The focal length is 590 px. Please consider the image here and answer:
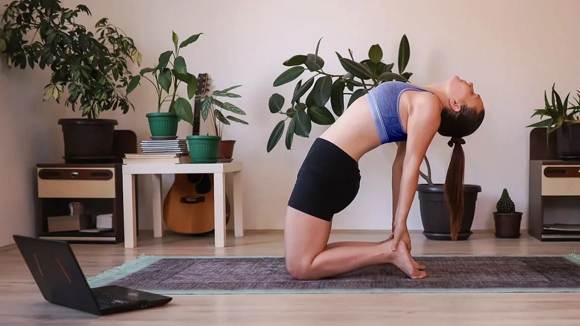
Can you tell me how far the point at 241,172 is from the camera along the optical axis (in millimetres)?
3699

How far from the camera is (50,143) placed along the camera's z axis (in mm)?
3881

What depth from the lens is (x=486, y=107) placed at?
3.76 meters

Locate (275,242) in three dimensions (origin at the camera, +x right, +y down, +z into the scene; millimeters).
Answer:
(-84, 463, 3396)

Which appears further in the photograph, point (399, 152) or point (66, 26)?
point (66, 26)

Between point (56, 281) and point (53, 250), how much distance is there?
0.17m

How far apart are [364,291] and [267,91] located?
2.07 m

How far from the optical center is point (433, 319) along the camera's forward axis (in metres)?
1.72

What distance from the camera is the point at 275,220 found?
3904 millimetres

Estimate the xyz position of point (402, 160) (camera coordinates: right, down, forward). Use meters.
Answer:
(0.47, -0.01, 2.46)

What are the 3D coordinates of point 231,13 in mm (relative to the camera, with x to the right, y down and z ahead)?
(-389, -989, 3885)

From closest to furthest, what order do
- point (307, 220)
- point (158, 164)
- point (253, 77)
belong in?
point (307, 220)
point (158, 164)
point (253, 77)

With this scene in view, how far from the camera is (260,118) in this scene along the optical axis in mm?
3895

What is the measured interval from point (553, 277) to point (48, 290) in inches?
72.8

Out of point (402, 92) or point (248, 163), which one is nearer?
point (402, 92)

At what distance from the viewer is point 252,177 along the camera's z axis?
12.9 feet

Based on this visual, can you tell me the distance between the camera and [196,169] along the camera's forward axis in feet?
10.7

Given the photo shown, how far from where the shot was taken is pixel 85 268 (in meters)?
2.62

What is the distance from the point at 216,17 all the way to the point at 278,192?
4.04ft

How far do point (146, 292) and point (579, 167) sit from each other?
2.54 metres

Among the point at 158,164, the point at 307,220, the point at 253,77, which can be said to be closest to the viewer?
the point at 307,220

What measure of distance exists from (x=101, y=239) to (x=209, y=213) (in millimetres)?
653

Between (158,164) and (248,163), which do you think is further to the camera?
(248,163)
